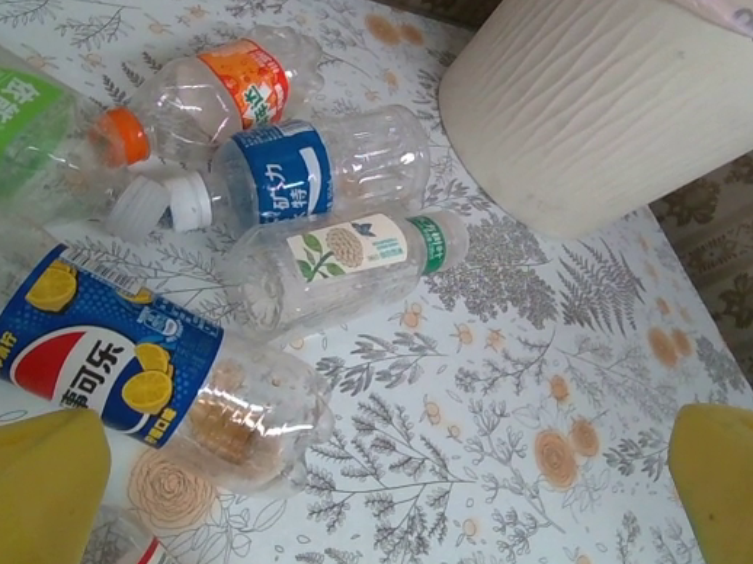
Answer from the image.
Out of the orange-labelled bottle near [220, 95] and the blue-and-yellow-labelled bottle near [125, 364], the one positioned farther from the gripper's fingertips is the orange-labelled bottle.
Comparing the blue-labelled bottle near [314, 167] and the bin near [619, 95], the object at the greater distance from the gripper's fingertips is the bin.
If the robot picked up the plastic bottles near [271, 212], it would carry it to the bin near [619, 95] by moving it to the right in the frame.
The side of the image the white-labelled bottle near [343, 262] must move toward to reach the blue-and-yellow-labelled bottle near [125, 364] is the left.
